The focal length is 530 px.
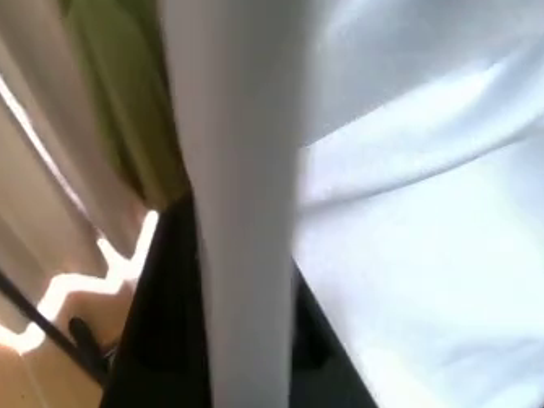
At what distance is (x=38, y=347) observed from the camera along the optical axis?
980mm

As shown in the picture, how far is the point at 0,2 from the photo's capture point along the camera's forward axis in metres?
0.615

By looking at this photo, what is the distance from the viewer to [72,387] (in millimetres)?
935

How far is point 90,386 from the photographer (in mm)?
942
